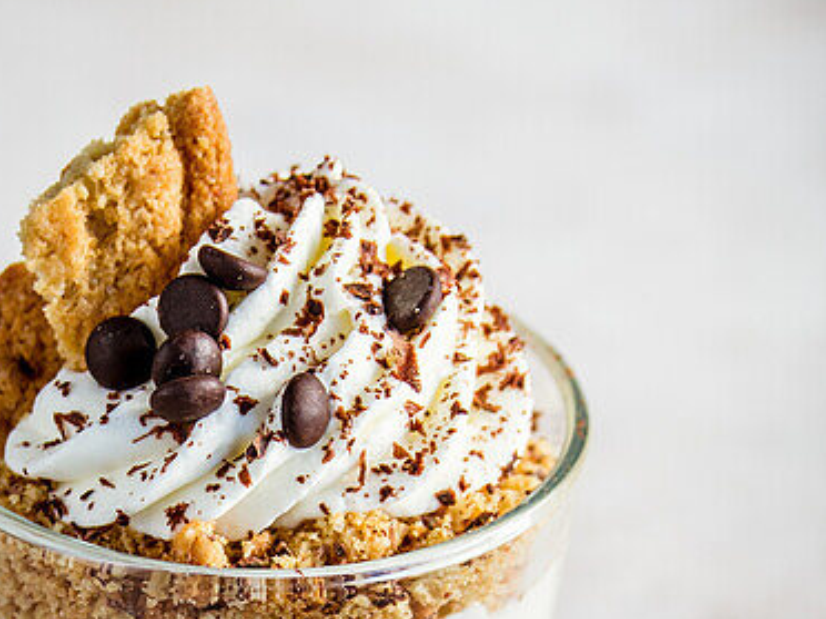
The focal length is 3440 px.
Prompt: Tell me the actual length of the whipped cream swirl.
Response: 5.8 cm

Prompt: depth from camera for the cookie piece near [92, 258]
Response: 39.0 cm

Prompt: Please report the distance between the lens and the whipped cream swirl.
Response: 39.1 cm

